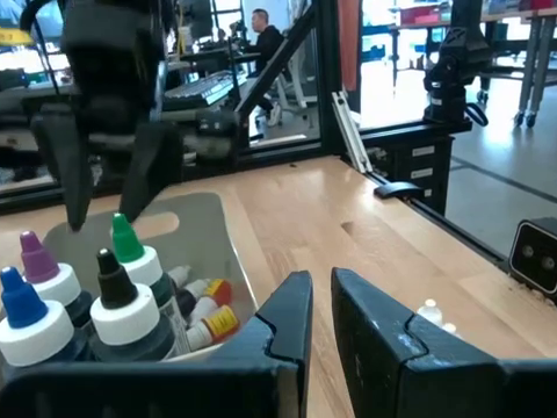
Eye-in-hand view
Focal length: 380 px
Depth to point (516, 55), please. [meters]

The z-distance from the camera to point (516, 55) is 3.425 m.

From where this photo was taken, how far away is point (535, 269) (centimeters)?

Point (535, 269) lies at roughly 27.6 cm from the camera.

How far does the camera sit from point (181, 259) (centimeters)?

Point (181, 259) lies at roughly 33.8 cm from the camera.

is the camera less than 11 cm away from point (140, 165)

No

